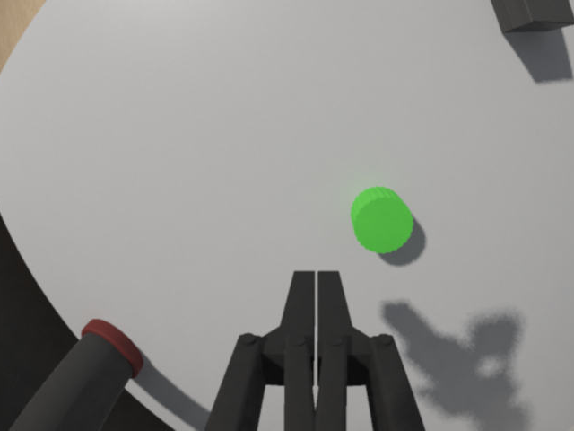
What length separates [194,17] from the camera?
6.11 inches

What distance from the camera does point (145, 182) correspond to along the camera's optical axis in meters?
0.203

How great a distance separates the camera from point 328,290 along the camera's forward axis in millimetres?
108

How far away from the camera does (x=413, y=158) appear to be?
0.171 meters

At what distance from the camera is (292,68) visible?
162 millimetres

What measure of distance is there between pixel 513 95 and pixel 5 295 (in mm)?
648

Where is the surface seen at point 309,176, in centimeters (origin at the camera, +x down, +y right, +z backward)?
(-2.6, 1.5, -18.5)

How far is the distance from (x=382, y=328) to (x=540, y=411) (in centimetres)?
46.9

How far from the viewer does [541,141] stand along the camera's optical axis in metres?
0.148

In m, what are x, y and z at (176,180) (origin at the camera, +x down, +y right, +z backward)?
(-0.026, -0.083, -0.198)

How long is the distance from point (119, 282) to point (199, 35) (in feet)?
0.766

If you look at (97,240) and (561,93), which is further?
(97,240)

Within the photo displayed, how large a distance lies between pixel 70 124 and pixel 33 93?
0.078 m

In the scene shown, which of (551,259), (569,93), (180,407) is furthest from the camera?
(180,407)

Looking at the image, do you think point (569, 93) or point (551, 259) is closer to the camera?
point (569, 93)

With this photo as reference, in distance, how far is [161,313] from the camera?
0.820 feet

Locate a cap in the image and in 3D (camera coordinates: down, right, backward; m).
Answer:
(380,220), at (0.003, 0.056, -0.163)

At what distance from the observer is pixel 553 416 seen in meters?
0.283
